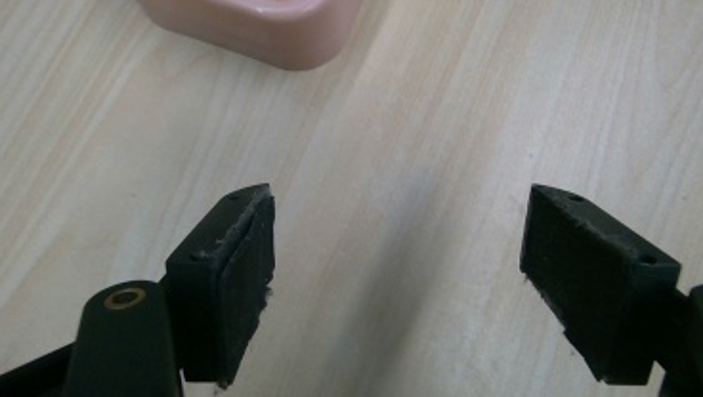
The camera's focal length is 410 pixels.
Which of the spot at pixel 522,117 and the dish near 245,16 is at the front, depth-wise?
dish near 245,16
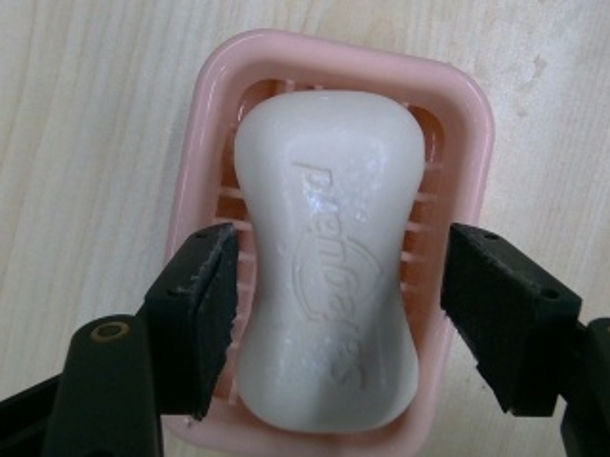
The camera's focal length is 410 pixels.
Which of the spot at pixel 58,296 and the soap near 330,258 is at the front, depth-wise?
soap near 330,258
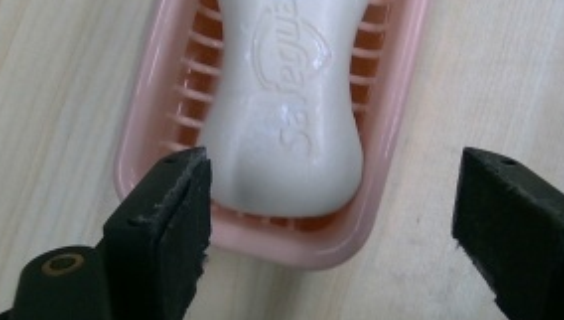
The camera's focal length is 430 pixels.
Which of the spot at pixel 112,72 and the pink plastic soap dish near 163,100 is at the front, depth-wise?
pink plastic soap dish near 163,100
